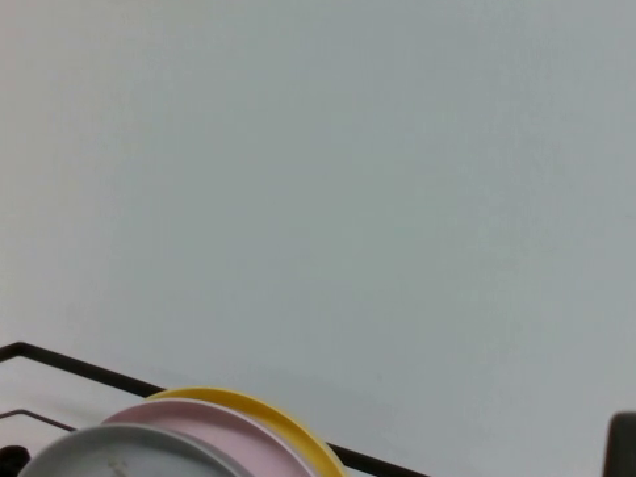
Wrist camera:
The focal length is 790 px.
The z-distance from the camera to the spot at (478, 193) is 53 cm.
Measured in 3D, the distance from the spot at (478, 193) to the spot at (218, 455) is 26 cm.
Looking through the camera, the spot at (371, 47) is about 54 cm away.
